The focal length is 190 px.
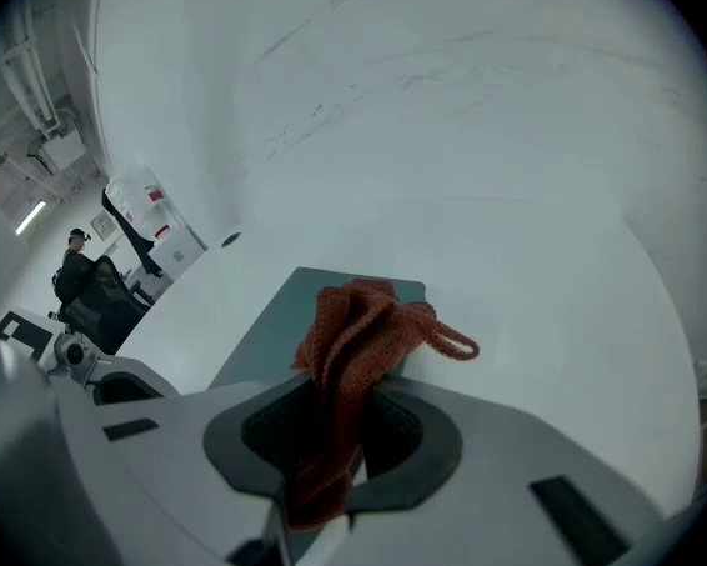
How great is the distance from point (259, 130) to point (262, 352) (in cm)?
40.8

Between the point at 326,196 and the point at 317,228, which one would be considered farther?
the point at 326,196

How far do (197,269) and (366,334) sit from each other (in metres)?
0.521

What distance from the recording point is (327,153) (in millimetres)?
281

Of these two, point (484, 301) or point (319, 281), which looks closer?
point (484, 301)

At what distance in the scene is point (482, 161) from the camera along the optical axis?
0.193 metres

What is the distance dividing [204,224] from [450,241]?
41.16 inches

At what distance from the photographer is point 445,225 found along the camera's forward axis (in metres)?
0.208

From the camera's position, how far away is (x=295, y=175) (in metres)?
0.343

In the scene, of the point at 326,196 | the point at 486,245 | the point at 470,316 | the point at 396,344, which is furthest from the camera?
the point at 326,196

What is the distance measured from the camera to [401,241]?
0.703 feet

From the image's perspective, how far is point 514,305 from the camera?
0.124 meters

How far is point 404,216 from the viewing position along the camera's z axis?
9.66 inches

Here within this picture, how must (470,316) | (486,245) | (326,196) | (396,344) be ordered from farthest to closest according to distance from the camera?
(326,196)
(486,245)
(470,316)
(396,344)

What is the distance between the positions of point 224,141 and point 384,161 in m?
0.409

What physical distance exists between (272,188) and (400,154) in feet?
1.004

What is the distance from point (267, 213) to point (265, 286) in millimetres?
322

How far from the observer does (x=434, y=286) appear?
0.160 meters

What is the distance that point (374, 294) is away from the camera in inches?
3.97

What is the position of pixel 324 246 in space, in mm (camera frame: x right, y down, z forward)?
(-41, -51, 259)

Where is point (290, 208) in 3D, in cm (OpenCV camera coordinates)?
(-15.0, -18.0, 41.9)

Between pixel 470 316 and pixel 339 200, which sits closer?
pixel 470 316

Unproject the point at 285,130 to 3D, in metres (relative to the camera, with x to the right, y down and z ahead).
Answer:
(-0.121, -0.278, 0.274)
